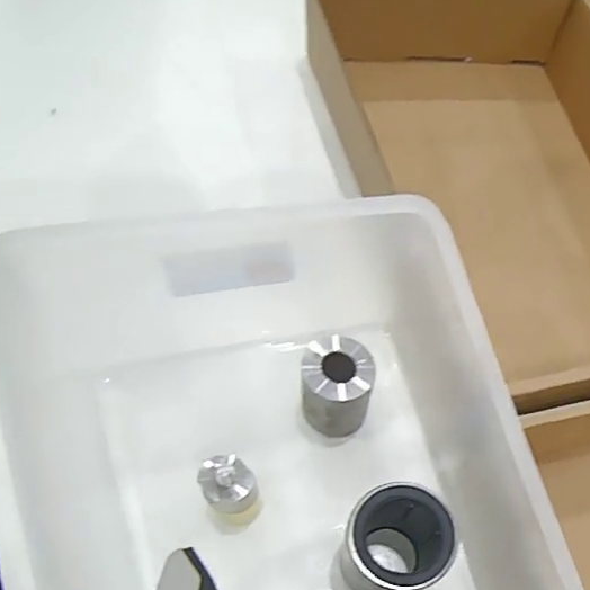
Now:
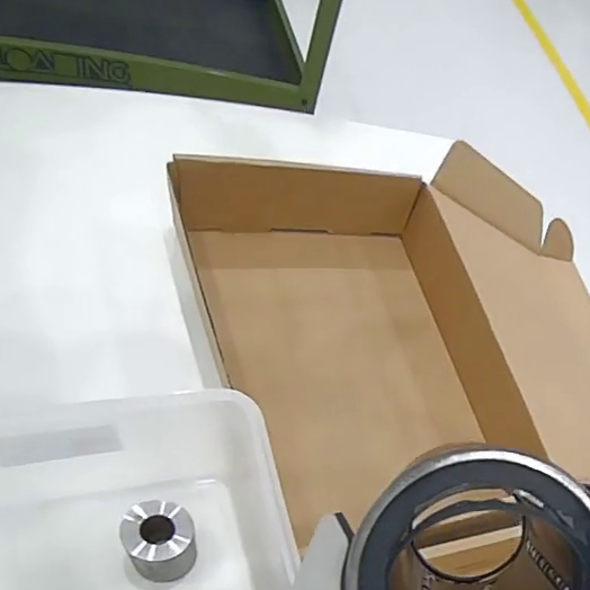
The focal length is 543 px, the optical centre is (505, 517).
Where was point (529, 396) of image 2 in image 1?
out of view
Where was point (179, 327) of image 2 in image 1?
[324, 165]
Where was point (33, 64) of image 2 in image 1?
out of view
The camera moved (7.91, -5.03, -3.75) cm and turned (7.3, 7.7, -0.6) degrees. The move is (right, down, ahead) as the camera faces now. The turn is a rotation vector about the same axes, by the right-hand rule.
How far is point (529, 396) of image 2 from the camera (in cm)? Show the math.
Same point in image 1: out of view, so can't triangulate
Depth by eye ≈ 45.5 cm
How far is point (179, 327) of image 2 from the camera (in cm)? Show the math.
Same point in image 1: (324, 165)
Lens distortion: too large to triangulate
Depth by eye ≈ 41.2 cm
